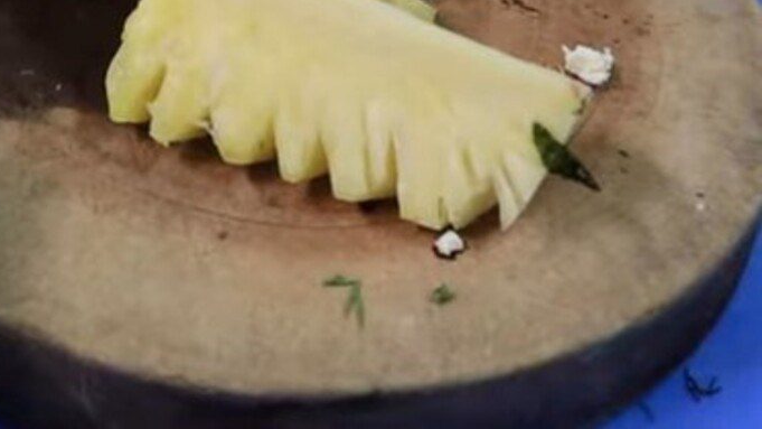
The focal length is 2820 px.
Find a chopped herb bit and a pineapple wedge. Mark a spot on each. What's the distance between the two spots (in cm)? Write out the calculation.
Chopped herb bit: at (561, 158), depth ≈ 69.2 cm
Pineapple wedge: at (331, 82), depth ≈ 70.0 cm
Difference in the image plane ≈ 5.9 cm
Depth difference = 70.0 - 69.2 = 0.8 cm
Straight-line distance = sqrt(difference in the image plane^2 + depth difference^2) = sqrt(5.9^2 + 0.8^2) = 6.0 cm
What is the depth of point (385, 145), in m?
0.694
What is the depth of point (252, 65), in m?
0.704
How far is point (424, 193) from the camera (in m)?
0.689
